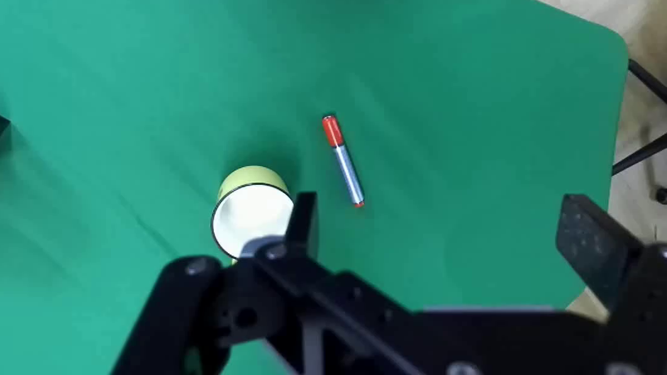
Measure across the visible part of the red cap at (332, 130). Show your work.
True size: about 4.0 cm
Edges: (327, 116), (338, 146)
Size in the image = sqrt((338 - 327)^2 + (146 - 116)^2) = 32 px
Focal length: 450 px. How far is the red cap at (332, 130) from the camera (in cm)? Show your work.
Distance from the camera = focal length * true size / size in the image = 450 * 4.0 / 32 = 56.2 cm
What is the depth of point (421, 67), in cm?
58.2
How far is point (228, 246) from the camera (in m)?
0.499
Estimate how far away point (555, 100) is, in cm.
65.3
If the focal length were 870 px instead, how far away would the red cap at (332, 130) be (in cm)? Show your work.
Distance from the camera = focal length * true size / size in the image = 870 * 4.0 / 32 = 108.8 cm
